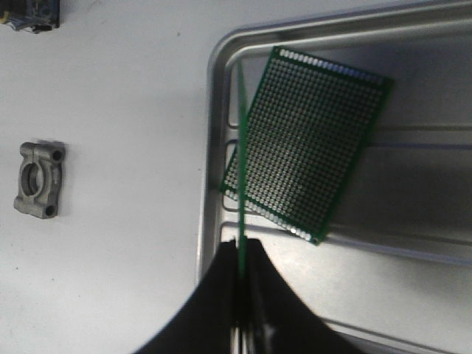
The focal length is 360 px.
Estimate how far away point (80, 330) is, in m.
0.26
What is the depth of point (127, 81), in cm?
23.6
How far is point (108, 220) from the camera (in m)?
0.24
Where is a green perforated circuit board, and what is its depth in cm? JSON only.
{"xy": [315, 108], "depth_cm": 17.1}
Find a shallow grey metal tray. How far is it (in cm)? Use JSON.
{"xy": [387, 279], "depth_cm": 15.7}
